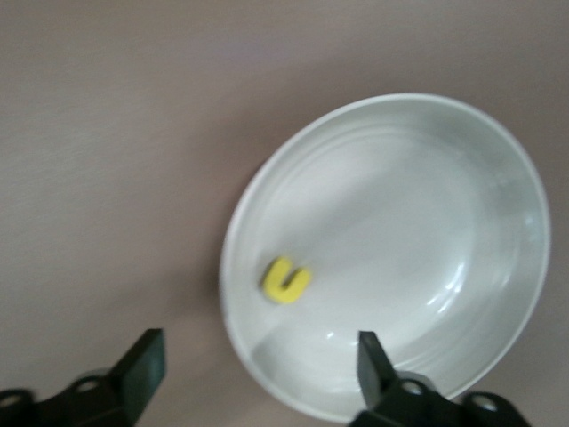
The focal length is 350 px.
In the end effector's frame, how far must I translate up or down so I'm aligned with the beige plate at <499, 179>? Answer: 7.6 centimeters up.
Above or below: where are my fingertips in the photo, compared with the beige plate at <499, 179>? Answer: Below.
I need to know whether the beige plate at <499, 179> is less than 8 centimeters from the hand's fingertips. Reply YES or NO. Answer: NO.
